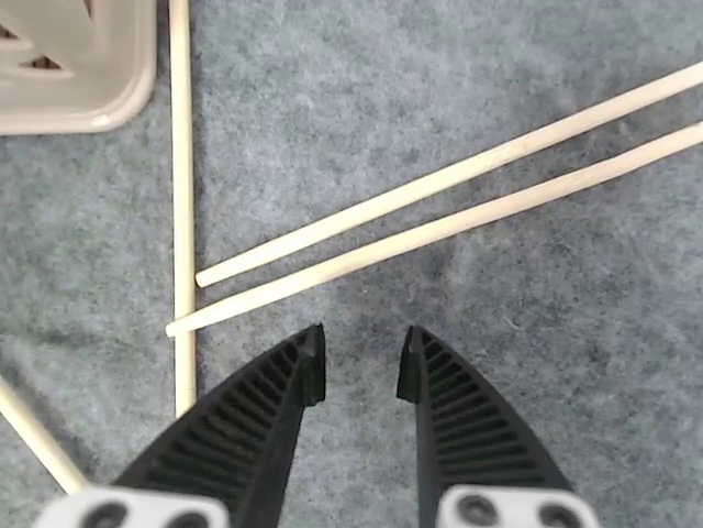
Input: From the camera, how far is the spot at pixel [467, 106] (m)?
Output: 0.149 meters.
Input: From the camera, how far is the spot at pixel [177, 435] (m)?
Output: 0.089 meters.
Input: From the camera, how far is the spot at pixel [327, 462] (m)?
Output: 0.143 meters.
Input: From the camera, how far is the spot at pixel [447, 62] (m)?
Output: 0.151 meters.
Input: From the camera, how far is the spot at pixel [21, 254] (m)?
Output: 0.151 meters.
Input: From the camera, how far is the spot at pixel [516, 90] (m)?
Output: 0.149 meters.
